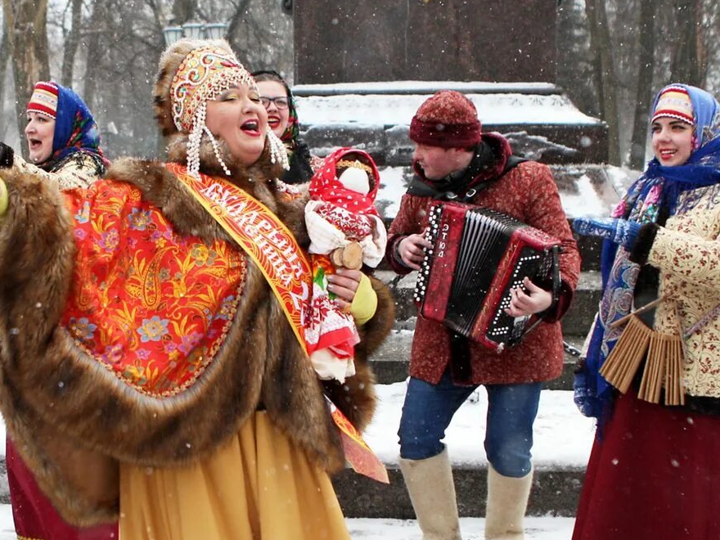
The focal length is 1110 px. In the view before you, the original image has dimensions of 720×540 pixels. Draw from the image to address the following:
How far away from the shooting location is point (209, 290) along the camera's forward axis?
2701 mm

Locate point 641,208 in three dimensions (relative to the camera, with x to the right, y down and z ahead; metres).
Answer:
(0.89, -0.20, 3.70)

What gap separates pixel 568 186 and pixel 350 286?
207 inches

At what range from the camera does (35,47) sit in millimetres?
16398

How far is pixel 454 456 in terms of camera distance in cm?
520

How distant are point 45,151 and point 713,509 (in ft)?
8.36

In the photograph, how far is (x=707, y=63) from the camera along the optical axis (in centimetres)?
2759

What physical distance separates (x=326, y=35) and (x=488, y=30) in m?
1.15

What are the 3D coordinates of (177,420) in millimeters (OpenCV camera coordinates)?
(-437, 361, 2629)

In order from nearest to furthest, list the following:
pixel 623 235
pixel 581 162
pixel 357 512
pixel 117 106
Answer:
pixel 623 235 < pixel 357 512 < pixel 581 162 < pixel 117 106

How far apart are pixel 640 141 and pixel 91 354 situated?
20592 millimetres

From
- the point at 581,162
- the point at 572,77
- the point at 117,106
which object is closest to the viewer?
the point at 581,162

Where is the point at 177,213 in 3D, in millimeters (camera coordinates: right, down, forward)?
(-446, -138, 2676)

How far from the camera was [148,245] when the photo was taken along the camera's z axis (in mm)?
2697

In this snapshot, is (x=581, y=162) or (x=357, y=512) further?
(x=581, y=162)

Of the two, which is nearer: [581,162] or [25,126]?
[25,126]

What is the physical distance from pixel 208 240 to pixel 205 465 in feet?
1.82

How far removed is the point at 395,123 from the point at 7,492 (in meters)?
3.83

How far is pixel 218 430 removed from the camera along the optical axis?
8.71 ft

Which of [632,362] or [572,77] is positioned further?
[572,77]

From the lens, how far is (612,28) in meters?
30.7

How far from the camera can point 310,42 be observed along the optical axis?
8.11 metres

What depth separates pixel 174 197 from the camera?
2.68 m
